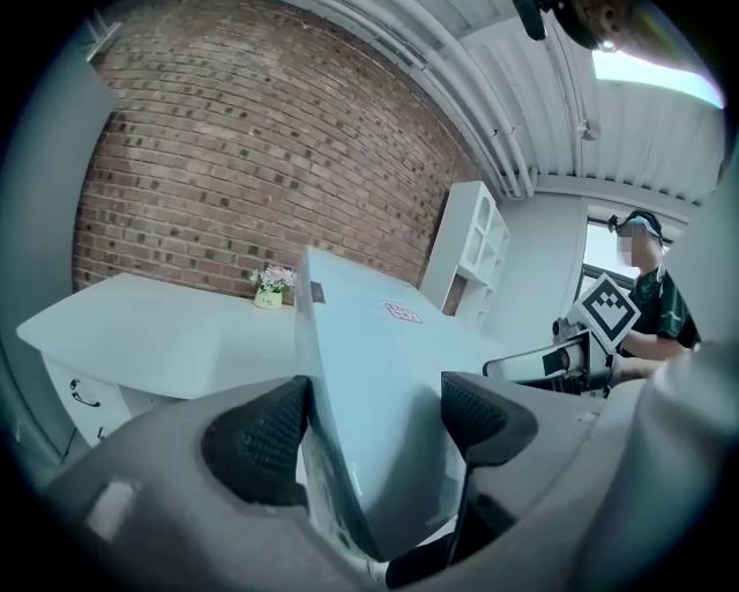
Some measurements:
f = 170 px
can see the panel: YES.
